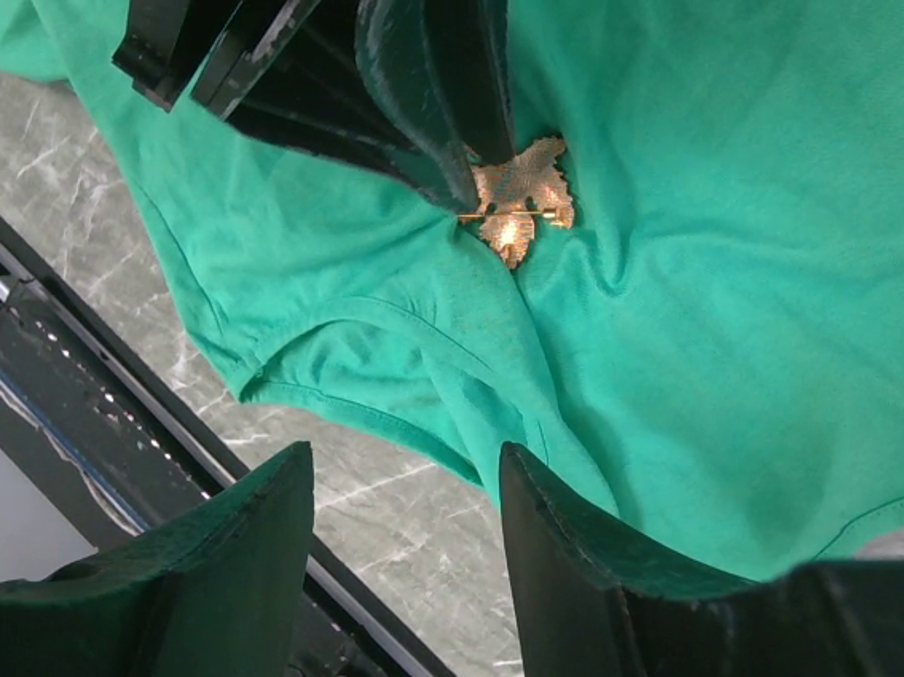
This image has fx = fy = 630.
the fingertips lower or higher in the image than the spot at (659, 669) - higher
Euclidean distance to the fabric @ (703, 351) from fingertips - 0.106 m
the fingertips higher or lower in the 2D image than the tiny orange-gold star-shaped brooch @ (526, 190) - lower
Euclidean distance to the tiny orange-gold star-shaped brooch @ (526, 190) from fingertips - 0.107 m
